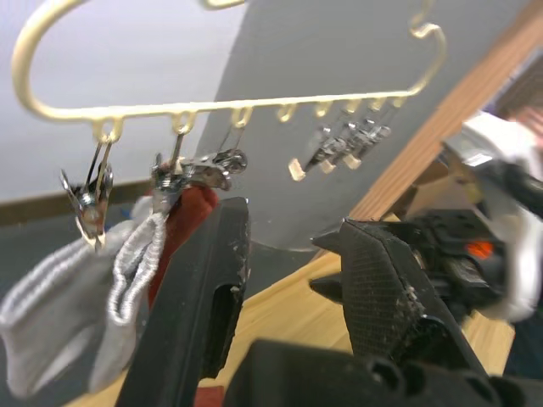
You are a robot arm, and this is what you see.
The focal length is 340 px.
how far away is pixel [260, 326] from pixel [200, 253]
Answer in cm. roughly 33.2 centimetres
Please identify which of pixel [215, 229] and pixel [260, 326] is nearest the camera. pixel [215, 229]
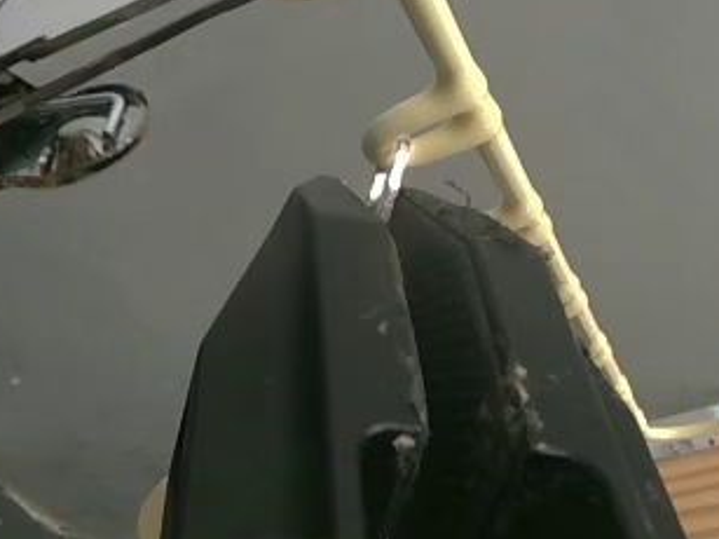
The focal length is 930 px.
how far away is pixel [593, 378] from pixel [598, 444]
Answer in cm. roughly 0.7 centimetres
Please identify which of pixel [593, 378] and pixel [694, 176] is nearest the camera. pixel [593, 378]
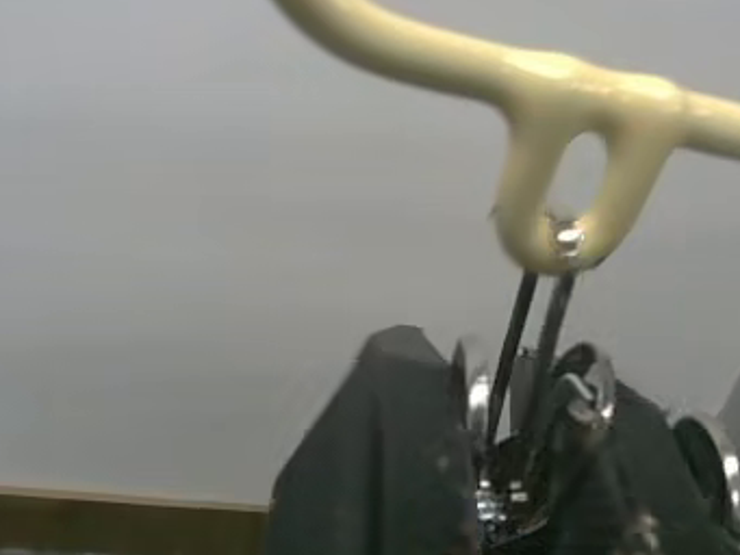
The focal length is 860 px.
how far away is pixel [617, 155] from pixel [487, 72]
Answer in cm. roughly 1.7 centimetres
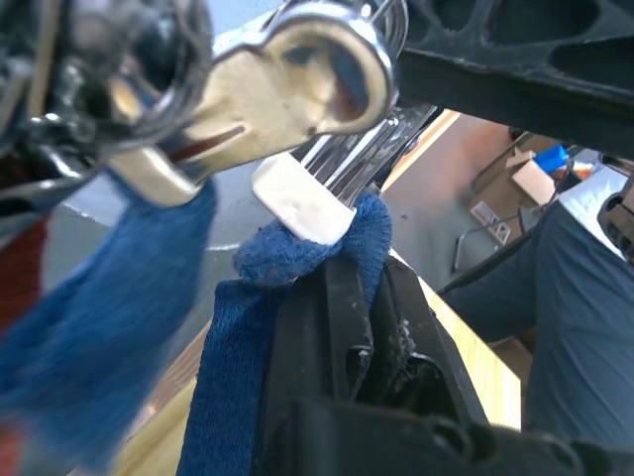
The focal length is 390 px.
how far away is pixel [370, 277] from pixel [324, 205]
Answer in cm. roughly 1.8 centimetres
